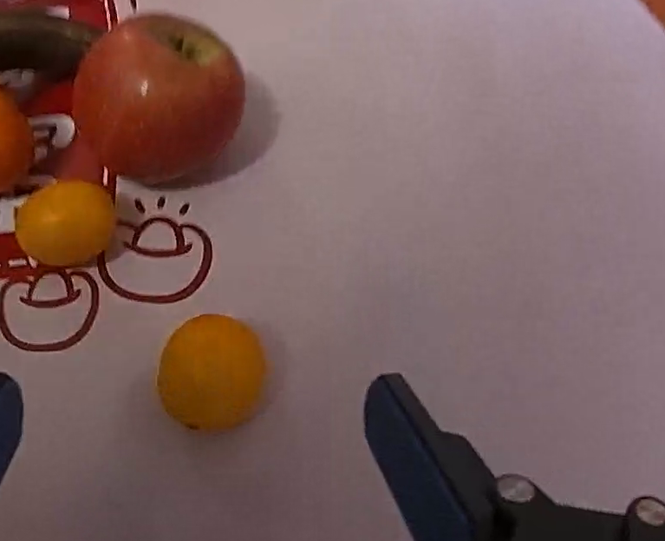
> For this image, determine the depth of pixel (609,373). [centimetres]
20 centimetres
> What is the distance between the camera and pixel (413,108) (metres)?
0.25 metres
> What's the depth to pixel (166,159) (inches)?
7 inches
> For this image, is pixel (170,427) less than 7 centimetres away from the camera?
No
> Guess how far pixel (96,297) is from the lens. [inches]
7 inches
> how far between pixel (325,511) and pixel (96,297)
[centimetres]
11 centimetres
